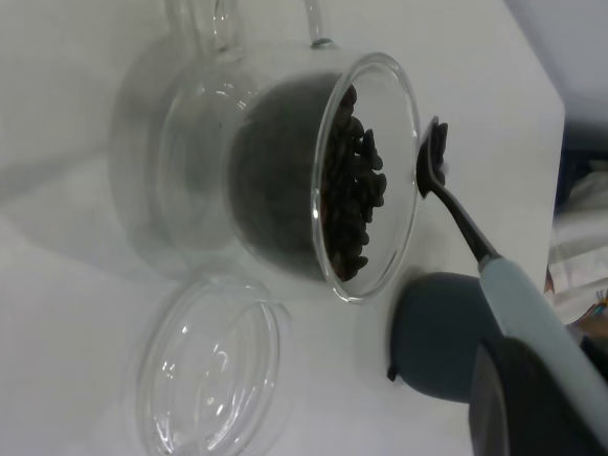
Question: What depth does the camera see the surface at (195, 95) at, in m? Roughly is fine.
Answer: 0.27 metres

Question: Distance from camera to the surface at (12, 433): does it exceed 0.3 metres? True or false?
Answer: False

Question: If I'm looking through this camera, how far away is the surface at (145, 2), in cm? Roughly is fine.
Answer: 24 centimetres

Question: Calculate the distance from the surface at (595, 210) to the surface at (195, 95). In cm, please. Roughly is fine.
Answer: 113 centimetres

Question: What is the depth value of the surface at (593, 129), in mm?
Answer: 1167 millimetres

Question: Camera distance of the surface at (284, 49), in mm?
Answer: 324 millimetres

